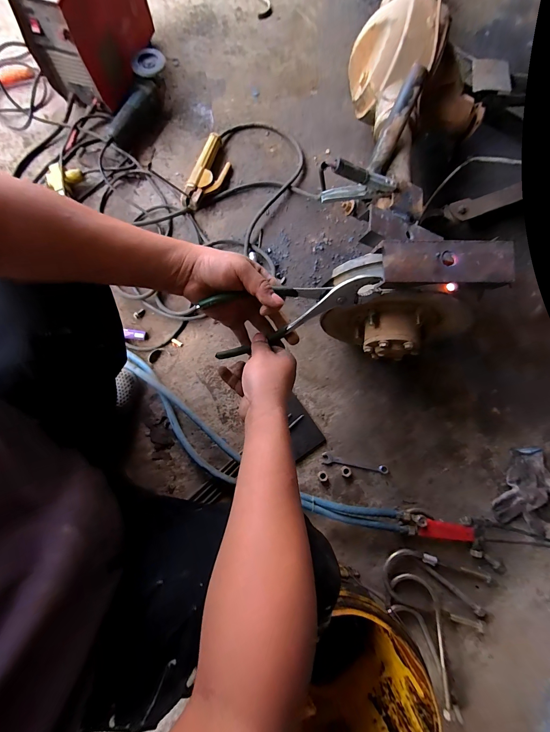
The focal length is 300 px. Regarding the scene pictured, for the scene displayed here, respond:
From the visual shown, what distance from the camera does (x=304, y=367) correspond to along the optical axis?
753 millimetres

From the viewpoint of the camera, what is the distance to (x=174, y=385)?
73.6cm

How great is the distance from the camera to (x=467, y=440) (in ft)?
2.36

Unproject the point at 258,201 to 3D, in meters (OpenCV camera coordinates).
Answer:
(-0.047, -0.459, 0.839)

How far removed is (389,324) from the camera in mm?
569

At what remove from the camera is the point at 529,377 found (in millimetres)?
739

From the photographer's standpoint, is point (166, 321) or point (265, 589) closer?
point (265, 589)

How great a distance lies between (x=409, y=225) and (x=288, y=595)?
2.183 feet

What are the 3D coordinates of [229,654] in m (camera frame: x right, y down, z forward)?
(-0.033, 0.211, 0.217)

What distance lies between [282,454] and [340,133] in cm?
98.8

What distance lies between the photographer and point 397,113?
62.1cm

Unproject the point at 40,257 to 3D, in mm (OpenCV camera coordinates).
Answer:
(-242, -112, 309)

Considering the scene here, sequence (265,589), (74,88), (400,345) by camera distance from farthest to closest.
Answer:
(74,88)
(400,345)
(265,589)

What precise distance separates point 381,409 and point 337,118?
2.773ft

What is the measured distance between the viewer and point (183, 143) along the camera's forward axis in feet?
2.91

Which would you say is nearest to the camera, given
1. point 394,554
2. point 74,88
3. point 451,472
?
point 394,554

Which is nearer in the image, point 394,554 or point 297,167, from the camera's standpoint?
point 394,554

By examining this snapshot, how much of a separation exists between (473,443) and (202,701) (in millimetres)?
733

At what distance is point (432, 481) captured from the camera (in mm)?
708

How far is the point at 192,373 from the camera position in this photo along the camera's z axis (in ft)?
2.45

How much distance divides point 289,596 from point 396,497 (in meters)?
0.54

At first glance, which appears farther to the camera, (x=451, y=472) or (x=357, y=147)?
(x=357, y=147)

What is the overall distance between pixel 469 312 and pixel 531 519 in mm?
504
